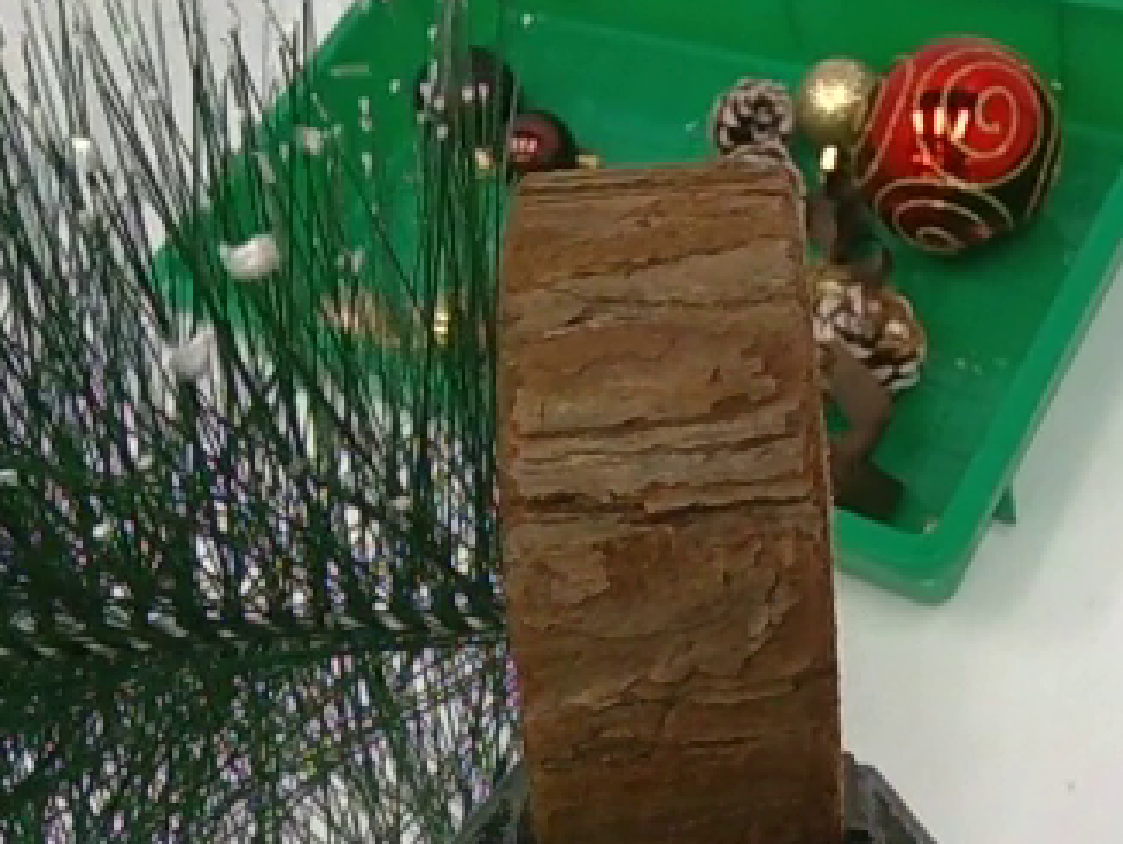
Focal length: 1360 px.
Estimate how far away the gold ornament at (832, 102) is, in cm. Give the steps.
Actual size: about 3.7 cm
Edges: (817, 150), (846, 61)
Size in pixels = sqrt((846 - 817)^2 + (150 - 61)^2) = 94 px
Depth = focal length * actual size / size in pixels = 1360 * 3.7 / 94 = 53.5 cm
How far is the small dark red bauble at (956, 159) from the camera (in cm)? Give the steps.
Actual size: about 7.5 cm
Edges: (925, 249), (997, 45)
Size in pixels = sqrt((997 - 925)^2 + (249 - 45)^2) = 216 px
Depth = focal length * actual size / size in pixels = 1360 * 7.5 / 216 = 47.2 cm
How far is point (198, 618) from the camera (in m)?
0.154
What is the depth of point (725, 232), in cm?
11.5
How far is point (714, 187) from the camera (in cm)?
11.8
